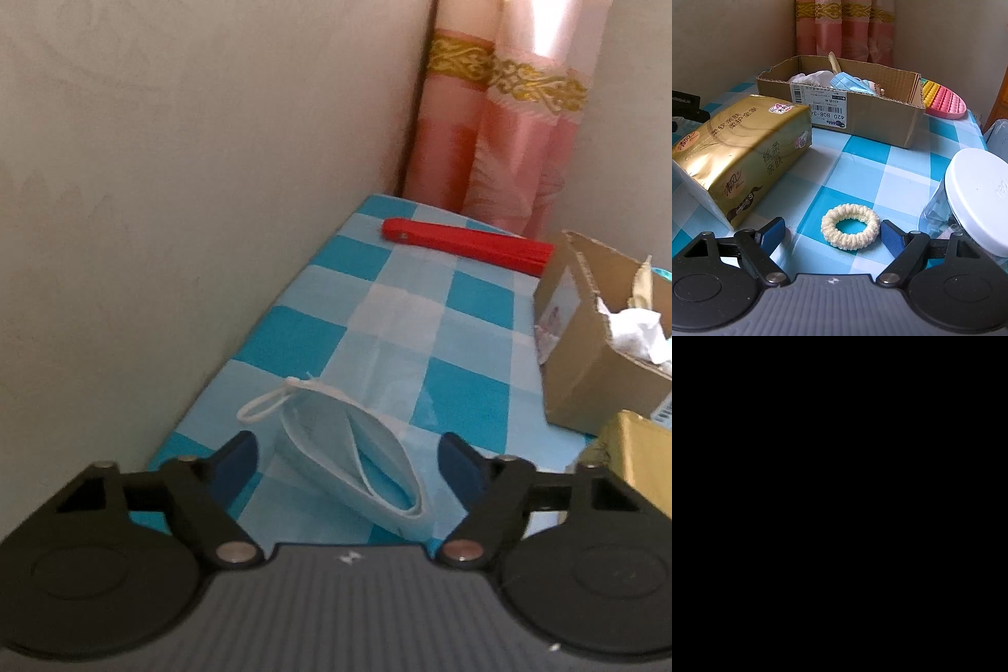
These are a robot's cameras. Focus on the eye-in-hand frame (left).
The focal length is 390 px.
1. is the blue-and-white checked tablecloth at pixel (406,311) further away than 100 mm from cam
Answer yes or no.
yes
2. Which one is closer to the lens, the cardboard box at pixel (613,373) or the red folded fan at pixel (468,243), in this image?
the cardboard box
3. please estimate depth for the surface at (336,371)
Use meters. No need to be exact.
0.22 m
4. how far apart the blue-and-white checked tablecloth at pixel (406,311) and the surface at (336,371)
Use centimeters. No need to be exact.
8 cm
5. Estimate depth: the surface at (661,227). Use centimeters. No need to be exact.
77 cm
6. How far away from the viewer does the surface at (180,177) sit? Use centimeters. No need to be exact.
13 cm
